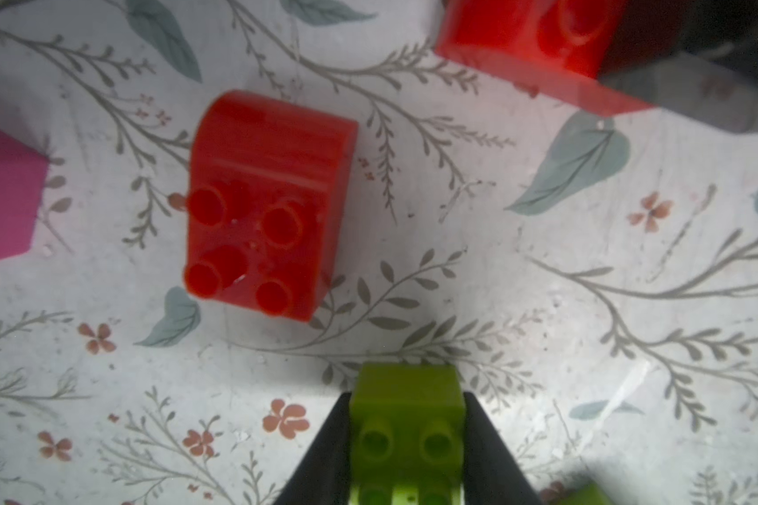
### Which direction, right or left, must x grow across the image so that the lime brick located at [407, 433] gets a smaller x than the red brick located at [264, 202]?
left

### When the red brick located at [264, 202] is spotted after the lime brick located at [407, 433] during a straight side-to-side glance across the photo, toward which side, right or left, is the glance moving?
left

